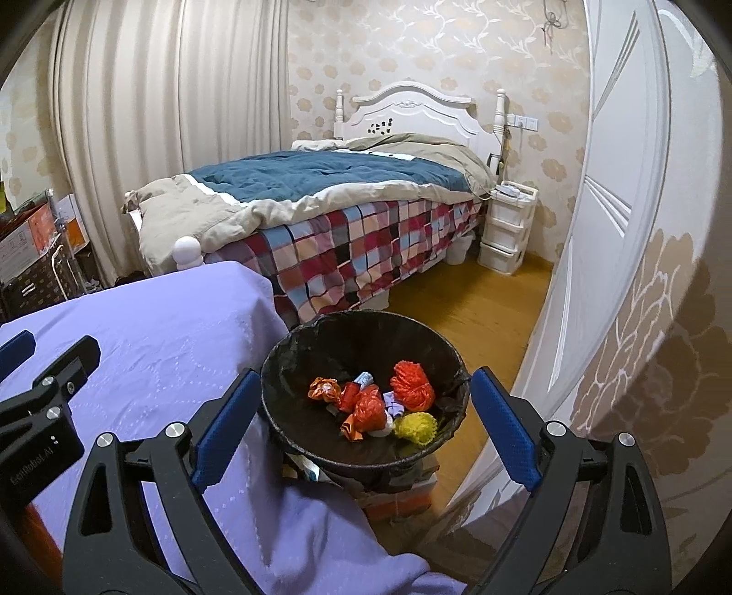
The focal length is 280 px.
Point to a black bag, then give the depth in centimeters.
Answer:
[366,327], 46.6 centimeters

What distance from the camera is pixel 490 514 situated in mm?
191

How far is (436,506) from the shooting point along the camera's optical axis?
625 millimetres

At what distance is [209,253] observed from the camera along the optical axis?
51.9 cm

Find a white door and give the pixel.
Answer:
[608, 206]

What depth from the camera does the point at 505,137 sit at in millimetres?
1601

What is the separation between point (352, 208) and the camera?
0.818 metres

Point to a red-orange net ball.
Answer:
(411, 385)

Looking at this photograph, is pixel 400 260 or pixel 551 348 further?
pixel 400 260

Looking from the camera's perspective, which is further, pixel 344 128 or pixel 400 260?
pixel 344 128

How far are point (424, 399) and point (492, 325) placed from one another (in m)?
1.075

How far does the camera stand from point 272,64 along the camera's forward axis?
173.3 cm

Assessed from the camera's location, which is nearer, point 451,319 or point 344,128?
point 451,319

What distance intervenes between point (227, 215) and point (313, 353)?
35.5cm

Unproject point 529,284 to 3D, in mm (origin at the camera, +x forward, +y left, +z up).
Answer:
(1639, -1070, 71)

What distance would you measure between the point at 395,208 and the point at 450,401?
783 millimetres

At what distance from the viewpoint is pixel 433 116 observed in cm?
179.8

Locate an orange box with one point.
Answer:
(396, 505)

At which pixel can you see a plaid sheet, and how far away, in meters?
(357, 256), 0.896 meters

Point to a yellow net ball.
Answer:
(416,428)

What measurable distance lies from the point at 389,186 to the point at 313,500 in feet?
2.924

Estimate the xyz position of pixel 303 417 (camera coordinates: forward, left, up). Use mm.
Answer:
(349, 86, -164)

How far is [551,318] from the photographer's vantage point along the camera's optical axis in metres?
0.699
